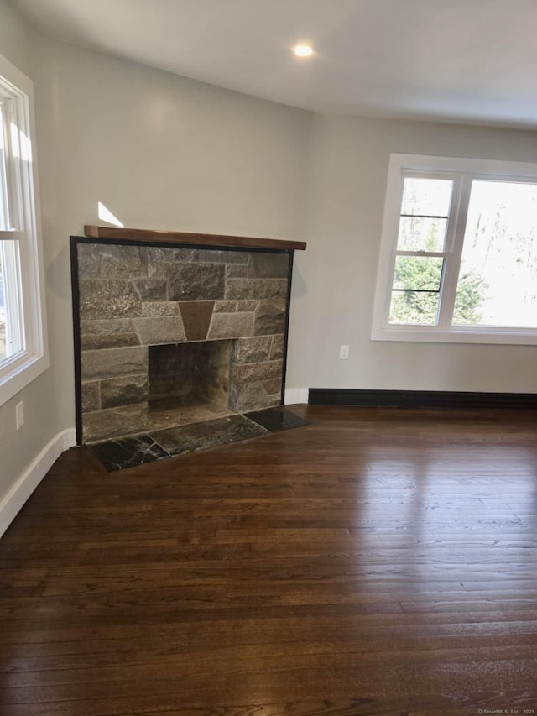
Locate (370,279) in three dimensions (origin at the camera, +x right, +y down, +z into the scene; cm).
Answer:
(86, -67, 388)

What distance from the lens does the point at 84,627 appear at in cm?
158

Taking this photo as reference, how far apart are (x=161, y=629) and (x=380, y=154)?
353cm

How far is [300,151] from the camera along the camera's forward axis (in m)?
3.52

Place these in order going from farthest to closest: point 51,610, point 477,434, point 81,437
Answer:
1. point 477,434
2. point 81,437
3. point 51,610

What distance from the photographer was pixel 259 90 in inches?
120

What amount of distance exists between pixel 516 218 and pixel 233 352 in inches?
107

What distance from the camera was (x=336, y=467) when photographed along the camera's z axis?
288 cm

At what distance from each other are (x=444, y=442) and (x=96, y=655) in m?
2.68

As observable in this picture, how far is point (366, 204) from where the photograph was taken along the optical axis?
12.3ft

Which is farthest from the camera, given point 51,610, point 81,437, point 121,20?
point 81,437

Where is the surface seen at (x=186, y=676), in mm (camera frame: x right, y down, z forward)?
(-253, 986, 1416)

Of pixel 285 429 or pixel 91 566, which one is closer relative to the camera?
pixel 91 566

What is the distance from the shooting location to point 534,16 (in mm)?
1907

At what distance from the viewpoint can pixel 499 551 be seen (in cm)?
214

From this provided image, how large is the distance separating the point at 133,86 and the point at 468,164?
263 cm

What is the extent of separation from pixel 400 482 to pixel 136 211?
2337 millimetres

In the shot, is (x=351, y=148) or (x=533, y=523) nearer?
(x=533, y=523)

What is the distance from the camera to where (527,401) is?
423 cm

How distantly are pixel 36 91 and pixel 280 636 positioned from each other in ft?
9.11

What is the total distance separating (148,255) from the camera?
2930mm

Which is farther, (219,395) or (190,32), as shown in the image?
(219,395)

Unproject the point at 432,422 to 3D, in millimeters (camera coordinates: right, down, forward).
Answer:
(1359, 535, 3795)
